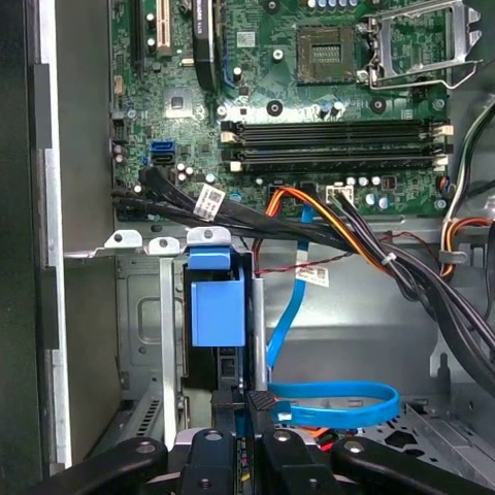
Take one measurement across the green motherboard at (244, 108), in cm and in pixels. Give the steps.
Real size ≈ 24.4 cm
Opposite edges: (112, 108), (447, 108)
Size in the image = 447 − 112 = 335 px
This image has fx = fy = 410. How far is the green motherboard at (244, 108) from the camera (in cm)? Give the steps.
Distance from the camera = focal length × real size / size in the image = 410 × 24.4 / 335 = 29.9 cm
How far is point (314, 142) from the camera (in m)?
0.291
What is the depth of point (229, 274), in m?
0.169
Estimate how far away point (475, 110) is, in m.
0.302
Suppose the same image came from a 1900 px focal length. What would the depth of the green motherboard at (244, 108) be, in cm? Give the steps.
Distance from the camera = focal length × real size / size in the image = 1900 × 24.4 / 335 = 138.4 cm
